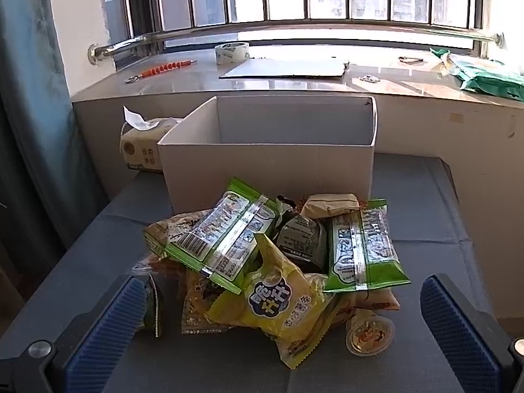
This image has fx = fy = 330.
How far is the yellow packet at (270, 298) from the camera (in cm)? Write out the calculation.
Actual span ≈ 7.5 cm
Endpoints: (244, 282), (314, 325)
Apparent span = √((314 − 244)² + (325 − 282)²) = 82 px
Depth = focal length × actual span ÷ apparent span = 330 × 7.5 ÷ 82 = 30.2 cm
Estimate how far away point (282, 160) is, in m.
0.412
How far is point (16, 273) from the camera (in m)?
0.874
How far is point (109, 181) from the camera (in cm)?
82.3
